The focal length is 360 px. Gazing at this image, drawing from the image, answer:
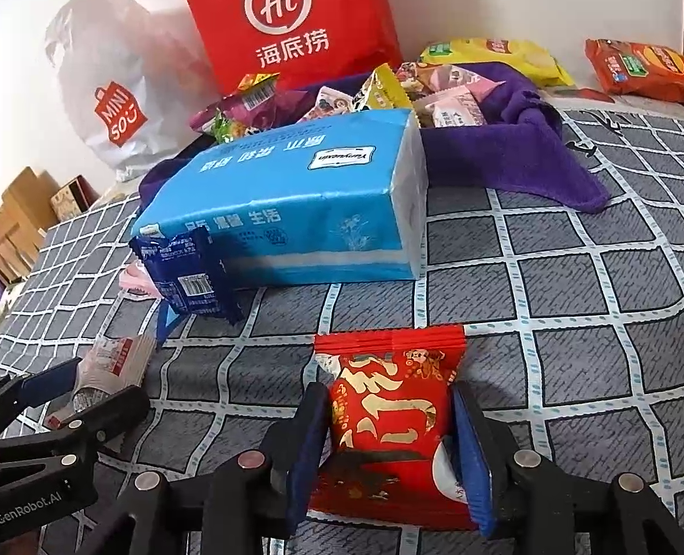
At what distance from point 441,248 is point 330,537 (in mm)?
139

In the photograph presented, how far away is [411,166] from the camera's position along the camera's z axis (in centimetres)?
15.5

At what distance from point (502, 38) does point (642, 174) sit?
1.105ft

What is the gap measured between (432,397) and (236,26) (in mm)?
458

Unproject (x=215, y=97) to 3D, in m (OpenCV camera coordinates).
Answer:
(-0.188, -0.258, 0.444)

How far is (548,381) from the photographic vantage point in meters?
0.108

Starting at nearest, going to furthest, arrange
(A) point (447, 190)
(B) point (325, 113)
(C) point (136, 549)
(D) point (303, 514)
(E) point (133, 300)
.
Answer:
(C) point (136, 549)
(D) point (303, 514)
(A) point (447, 190)
(E) point (133, 300)
(B) point (325, 113)

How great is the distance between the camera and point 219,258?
0.164 metres

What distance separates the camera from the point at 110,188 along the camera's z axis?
513 mm

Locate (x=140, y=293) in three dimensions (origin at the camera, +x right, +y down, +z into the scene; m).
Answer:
(-0.148, 0.009, 0.231)

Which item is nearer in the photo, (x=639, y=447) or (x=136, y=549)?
(x=136, y=549)

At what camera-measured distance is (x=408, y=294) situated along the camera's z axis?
0.512ft

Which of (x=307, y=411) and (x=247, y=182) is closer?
(x=307, y=411)

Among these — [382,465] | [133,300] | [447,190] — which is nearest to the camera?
[382,465]

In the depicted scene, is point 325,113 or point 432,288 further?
point 325,113

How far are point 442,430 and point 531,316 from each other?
66 millimetres

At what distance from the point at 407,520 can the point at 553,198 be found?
17.9 cm

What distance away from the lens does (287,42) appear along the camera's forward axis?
358 mm

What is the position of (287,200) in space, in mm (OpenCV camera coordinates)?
(-22, -31, 141)

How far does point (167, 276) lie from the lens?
173 millimetres

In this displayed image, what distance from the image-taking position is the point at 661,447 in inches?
2.76

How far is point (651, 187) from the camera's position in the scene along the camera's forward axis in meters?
0.157

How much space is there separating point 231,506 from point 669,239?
21.5 cm
